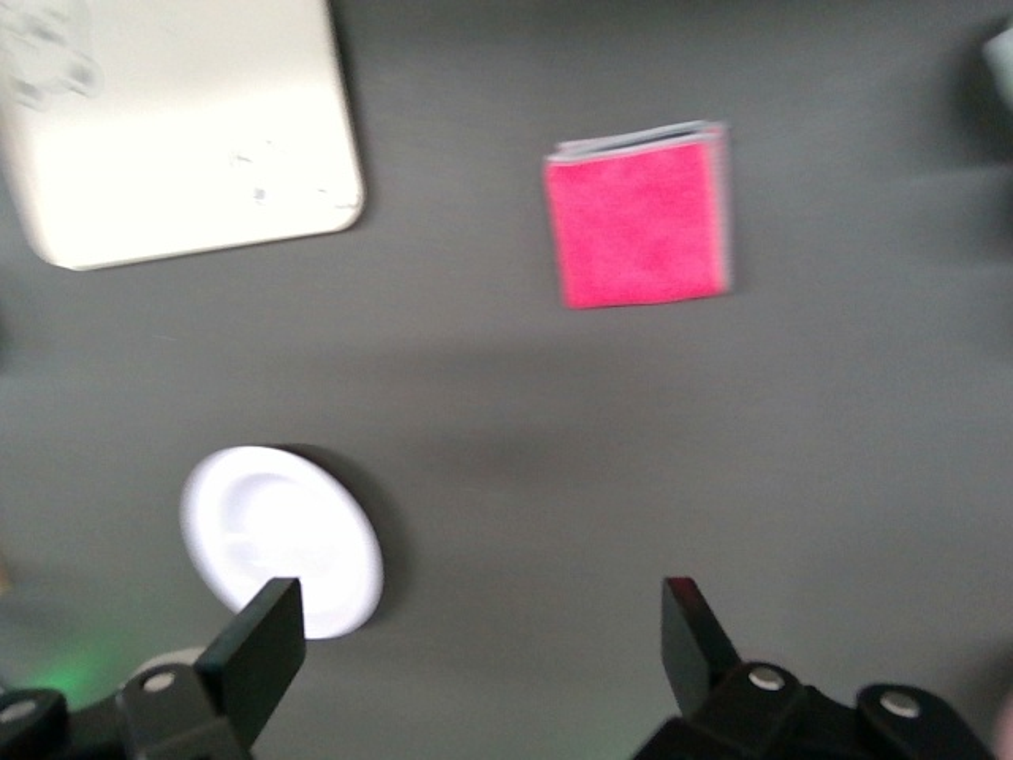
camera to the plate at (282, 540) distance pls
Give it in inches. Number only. 25.8
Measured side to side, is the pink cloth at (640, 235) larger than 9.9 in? no
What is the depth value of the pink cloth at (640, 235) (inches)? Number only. 17.7
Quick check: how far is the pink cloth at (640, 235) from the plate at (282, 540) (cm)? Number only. 48.7
